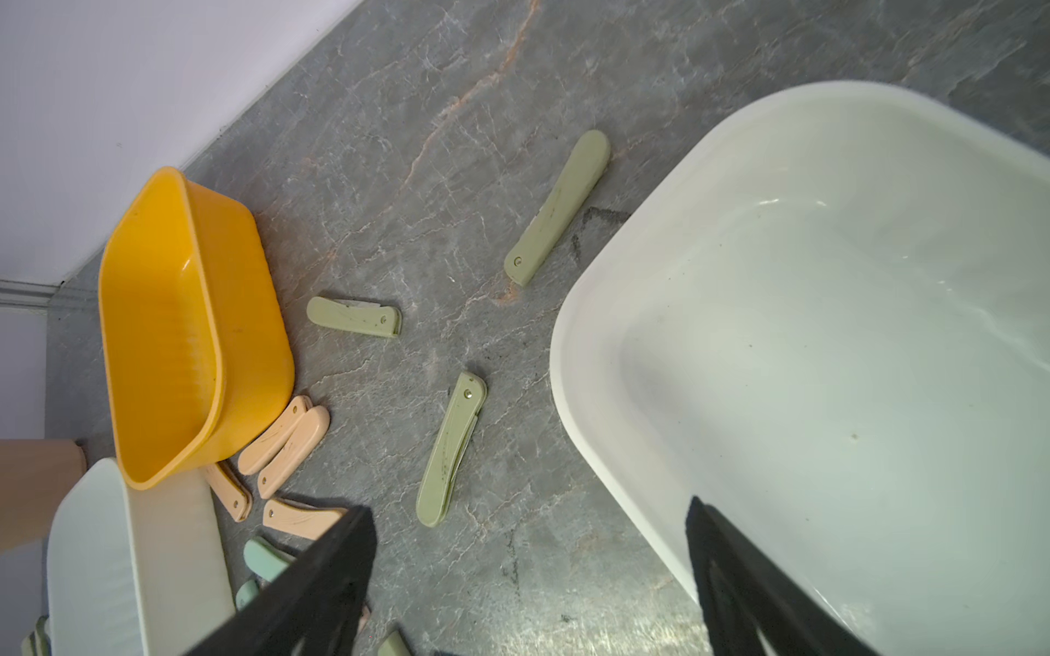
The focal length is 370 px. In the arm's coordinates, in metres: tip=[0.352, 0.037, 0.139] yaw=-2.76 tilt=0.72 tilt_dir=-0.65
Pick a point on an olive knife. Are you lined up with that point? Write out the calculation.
Olive knife: pixel (451, 449)
Where the gripper would land if lowered straight down: (617, 449)
Gap right in the picture: about -0.104 m
Gap up in the picture: about -0.007 m
Picture right, in the arm's axes = (cos(yaw), sin(yaw)) = (cos(-2.76), sin(-2.76)) = (-0.928, -0.372)
Picture up, in the arm's axes = (-sin(yaw), cos(yaw)) = (0.372, -0.928)
Move = gap right * picture right + gap up * picture up = -0.104 * (-0.928, -0.372) + (-0.007) * (0.372, -0.928) = (0.094, 0.045) m
Target = tip + move = (0.352, 0.037) + (0.094, 0.045) = (0.446, 0.082) m
Distance to move = sqrt(0.094^2 + 0.045^2) = 0.104 m
Lined up (within 0.02 m)? 0.104 >= 0.02, so no
